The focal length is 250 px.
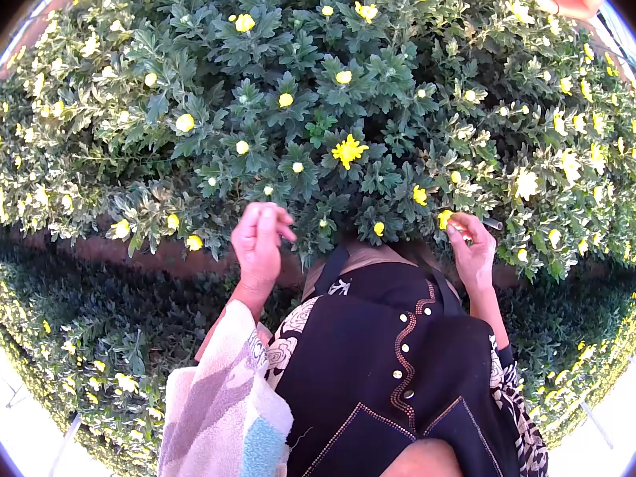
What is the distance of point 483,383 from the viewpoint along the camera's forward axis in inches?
7.26

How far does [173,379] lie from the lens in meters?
0.237

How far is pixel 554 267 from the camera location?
16.53 inches

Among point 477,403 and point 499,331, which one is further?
point 499,331

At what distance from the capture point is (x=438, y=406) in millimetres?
155

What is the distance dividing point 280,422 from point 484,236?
37.9 cm

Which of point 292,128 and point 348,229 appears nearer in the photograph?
point 292,128

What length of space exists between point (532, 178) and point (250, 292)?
574mm

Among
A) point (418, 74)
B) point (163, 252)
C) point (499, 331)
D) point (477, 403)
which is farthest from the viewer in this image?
point (163, 252)

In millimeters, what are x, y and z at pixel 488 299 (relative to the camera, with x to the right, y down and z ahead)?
(287, 101, 333)

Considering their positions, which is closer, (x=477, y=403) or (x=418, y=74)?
(x=477, y=403)

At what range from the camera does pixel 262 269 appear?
12.72 inches

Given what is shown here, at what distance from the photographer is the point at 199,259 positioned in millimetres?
1214

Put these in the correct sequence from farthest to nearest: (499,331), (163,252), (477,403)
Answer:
(163,252) → (499,331) → (477,403)

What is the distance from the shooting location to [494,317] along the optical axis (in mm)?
327

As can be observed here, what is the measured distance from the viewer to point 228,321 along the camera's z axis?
0.985 feet

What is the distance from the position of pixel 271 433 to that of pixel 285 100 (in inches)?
15.97

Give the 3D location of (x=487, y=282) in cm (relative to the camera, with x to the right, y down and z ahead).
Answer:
(28.3, 7.2, 33.5)

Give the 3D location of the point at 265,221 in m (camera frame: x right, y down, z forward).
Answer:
(-0.069, -0.023, 0.320)

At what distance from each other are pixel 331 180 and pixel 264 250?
0.242 metres

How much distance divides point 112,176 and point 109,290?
531mm

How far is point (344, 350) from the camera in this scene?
220mm

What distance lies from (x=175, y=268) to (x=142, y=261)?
26.5 centimetres
